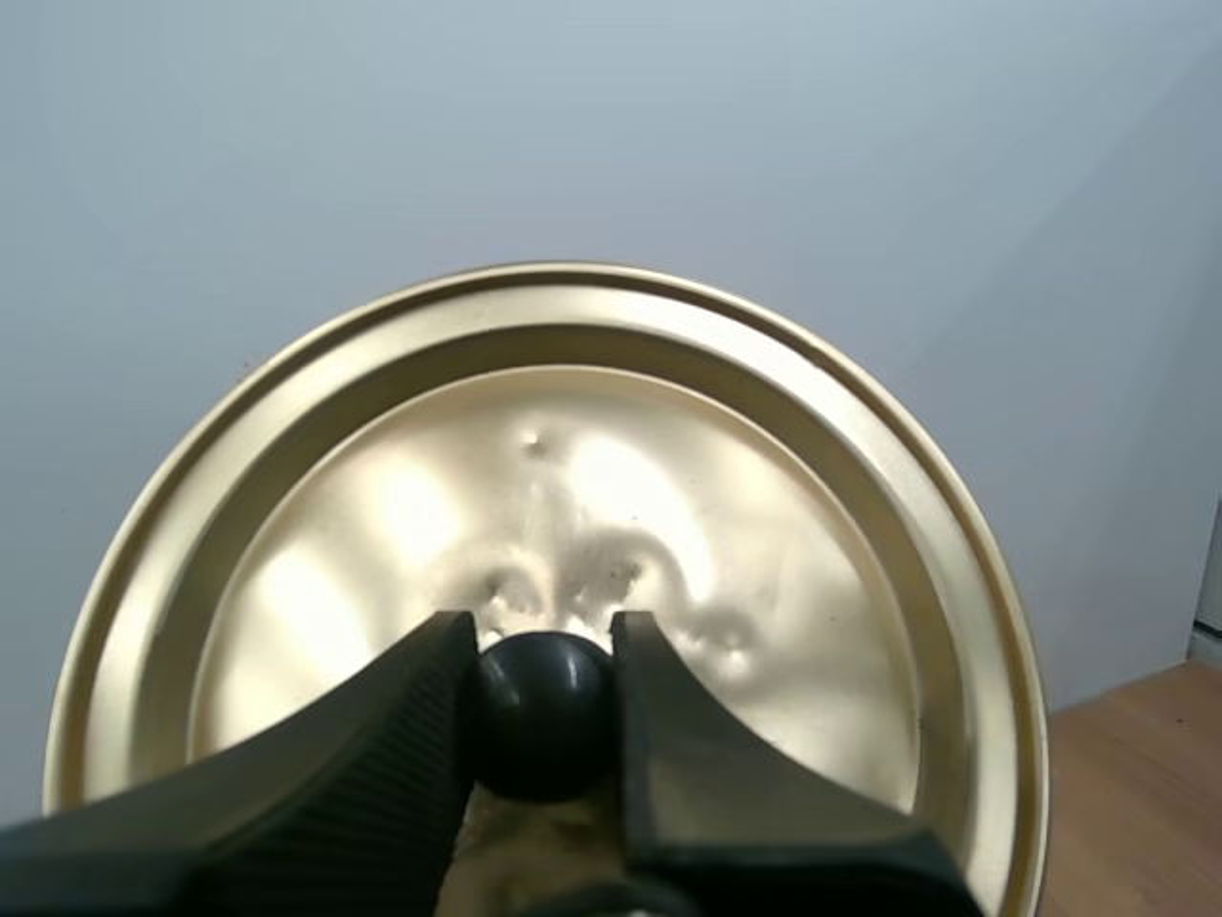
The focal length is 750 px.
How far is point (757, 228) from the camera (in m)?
0.45
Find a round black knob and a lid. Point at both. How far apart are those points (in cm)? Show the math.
Round black knob: pixel (541, 688), depth ≈ 11.3 cm
Lid: pixel (531, 447), depth ≈ 15.4 cm
Gap across the image ≈ 3.8 cm
Depth gap = 15.4 - 11.3 = 4.1 cm
Distance = sqrt(gap across the image^2 + depth gap^2) = sqrt(3.8^2 + 4.1^2) = 5.6 cm
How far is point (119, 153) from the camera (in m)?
0.33
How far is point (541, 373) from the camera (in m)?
0.16
